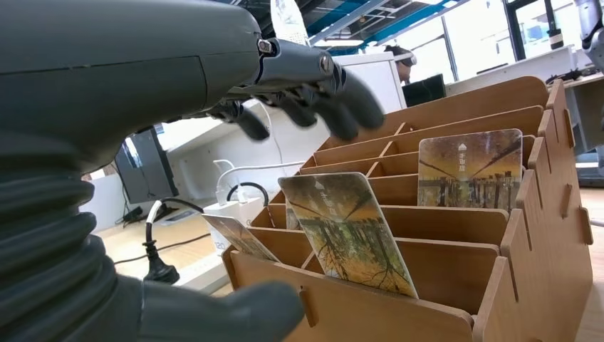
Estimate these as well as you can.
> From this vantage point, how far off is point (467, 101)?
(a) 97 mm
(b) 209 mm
b
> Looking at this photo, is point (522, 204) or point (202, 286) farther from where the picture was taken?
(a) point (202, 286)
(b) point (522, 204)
a
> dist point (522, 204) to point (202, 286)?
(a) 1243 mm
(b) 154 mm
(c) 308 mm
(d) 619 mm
c
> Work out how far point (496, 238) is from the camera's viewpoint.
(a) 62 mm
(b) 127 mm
b
